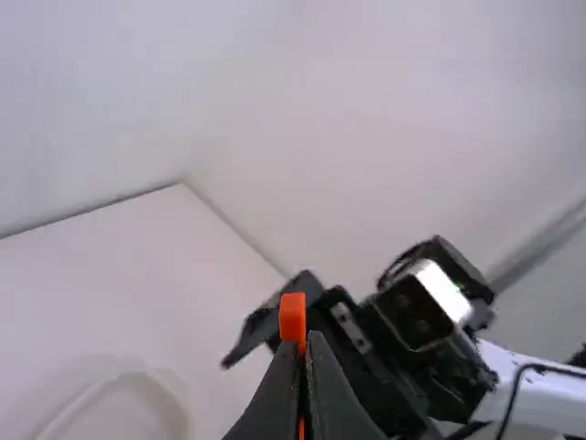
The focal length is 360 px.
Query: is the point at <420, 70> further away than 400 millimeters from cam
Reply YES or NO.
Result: YES
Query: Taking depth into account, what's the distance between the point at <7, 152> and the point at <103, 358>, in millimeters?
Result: Looks like 302 millimeters.
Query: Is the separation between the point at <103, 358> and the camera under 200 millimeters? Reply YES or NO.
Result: NO
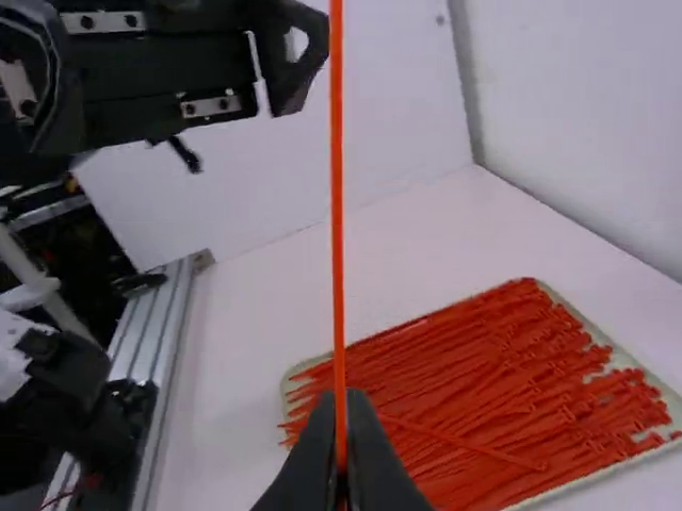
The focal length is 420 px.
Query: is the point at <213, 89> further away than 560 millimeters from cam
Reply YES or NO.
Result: NO
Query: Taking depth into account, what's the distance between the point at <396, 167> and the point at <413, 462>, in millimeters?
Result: Looks like 631 millimeters.
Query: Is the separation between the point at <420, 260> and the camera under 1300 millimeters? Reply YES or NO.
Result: YES
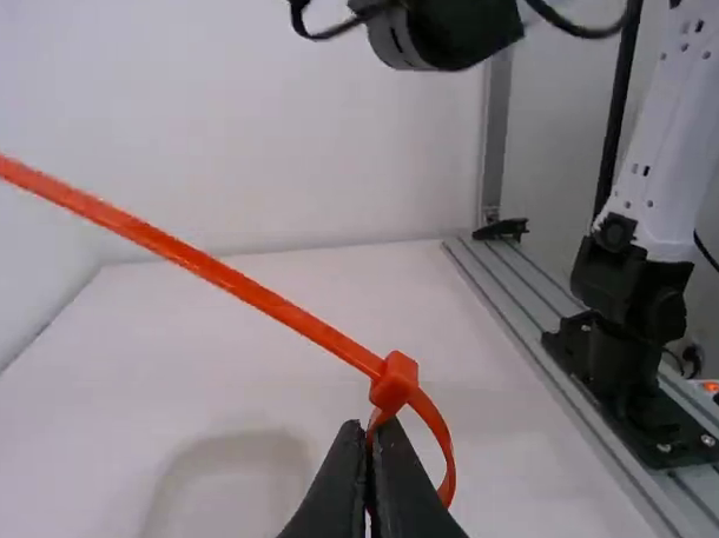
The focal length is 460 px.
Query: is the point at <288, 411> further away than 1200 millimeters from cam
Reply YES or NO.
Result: NO
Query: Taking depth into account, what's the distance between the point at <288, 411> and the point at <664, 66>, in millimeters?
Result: Looks like 467 millimeters.
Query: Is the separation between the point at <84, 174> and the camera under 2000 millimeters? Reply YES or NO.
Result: YES
